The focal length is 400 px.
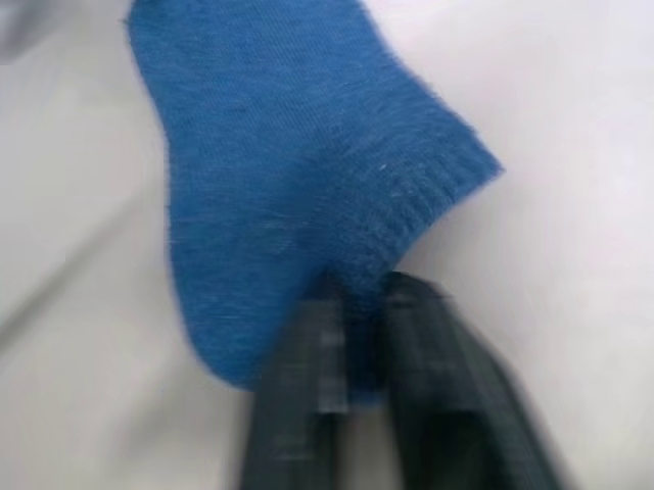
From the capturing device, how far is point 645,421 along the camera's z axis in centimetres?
8.5

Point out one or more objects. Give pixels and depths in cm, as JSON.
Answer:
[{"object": "ribbed cuff", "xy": [409, 204], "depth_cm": 8.8}]

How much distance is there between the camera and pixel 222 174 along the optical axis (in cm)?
10.6

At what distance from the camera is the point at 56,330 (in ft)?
0.345

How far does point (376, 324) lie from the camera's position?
0.078 m

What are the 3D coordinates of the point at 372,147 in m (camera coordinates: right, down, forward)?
(0.012, -0.023, 0.097)

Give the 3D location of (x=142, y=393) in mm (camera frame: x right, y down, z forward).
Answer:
(-43, 35, 95)

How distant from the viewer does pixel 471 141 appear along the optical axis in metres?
0.095

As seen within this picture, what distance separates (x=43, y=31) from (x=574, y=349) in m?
0.202

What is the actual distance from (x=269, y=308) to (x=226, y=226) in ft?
0.080

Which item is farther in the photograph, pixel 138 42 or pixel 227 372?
pixel 138 42

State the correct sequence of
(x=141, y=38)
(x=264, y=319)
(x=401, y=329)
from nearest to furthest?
(x=401, y=329) → (x=264, y=319) → (x=141, y=38)

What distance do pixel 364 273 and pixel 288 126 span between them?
4.7cm

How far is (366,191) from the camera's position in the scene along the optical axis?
92mm

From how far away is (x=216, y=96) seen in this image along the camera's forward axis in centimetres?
11.5

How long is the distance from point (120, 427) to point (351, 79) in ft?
0.345

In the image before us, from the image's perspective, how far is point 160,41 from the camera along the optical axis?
12.0cm
